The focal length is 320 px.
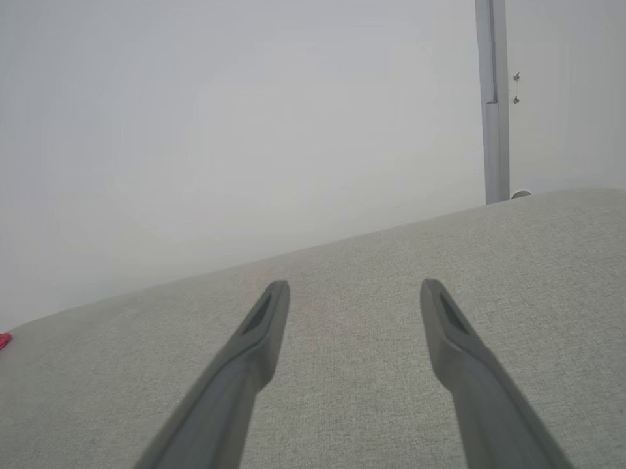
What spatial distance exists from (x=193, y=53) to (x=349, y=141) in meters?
0.275

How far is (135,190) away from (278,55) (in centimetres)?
34.9

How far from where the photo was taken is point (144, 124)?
56.0 cm

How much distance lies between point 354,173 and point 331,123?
0.097 m

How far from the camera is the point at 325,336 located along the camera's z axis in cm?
29.6

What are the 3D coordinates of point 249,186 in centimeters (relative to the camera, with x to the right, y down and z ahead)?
(-11.4, -8.7, 60.2)

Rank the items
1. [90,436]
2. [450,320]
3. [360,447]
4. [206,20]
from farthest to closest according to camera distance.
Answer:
1. [206,20]
2. [90,436]
3. [360,447]
4. [450,320]

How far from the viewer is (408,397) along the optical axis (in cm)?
22.2

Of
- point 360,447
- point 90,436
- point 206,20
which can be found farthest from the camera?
point 206,20

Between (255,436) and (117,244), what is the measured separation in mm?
559

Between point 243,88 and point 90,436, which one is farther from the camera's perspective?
point 243,88

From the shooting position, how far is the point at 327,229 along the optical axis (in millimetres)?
635

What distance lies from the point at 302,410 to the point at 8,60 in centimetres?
67.7

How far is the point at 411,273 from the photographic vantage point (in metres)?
0.338

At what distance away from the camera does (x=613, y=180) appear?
1.887ft

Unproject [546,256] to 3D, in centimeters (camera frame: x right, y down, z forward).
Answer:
(23.5, 2.2, 30.1)

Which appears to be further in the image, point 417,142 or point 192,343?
point 417,142

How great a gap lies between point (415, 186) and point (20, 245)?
2.564ft

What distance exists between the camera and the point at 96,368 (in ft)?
1.244

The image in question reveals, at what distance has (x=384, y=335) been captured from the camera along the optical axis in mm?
275

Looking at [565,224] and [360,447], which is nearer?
[360,447]

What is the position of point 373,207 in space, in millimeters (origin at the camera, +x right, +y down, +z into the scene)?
(116, -52, 610)

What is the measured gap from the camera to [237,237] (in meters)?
0.648
